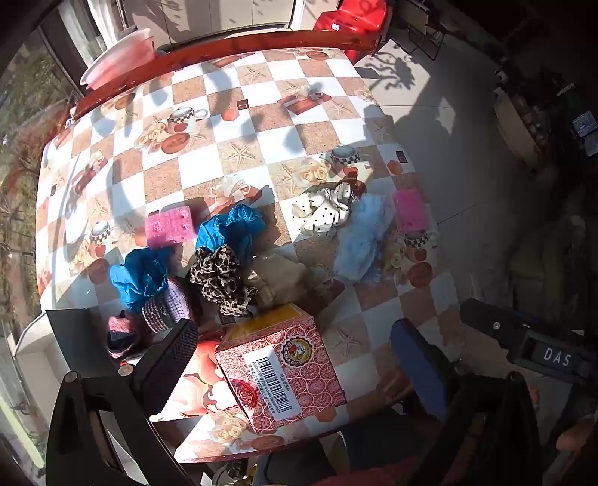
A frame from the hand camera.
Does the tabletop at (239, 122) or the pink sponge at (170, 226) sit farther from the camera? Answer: The tabletop.
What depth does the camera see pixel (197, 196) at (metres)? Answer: 0.304 m.
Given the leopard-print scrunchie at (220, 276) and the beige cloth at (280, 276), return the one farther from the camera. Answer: The beige cloth.
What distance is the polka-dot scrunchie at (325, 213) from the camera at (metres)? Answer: 0.264 m.
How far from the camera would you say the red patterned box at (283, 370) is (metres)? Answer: 0.147 m.
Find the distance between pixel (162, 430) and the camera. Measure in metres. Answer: 0.244 m.
